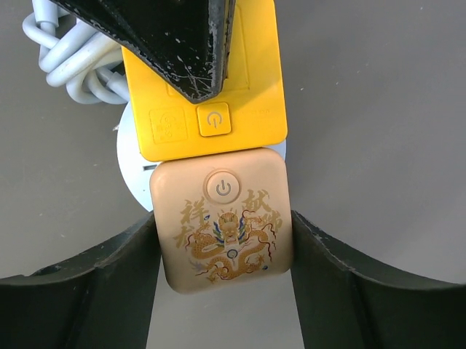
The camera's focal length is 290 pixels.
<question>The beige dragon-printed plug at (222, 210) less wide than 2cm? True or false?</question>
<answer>False.</answer>
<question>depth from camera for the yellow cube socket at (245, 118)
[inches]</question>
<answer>Approx. 4.4in.</answer>
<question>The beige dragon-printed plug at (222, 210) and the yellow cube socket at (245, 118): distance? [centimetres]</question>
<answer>Approx. 3.8cm.</answer>
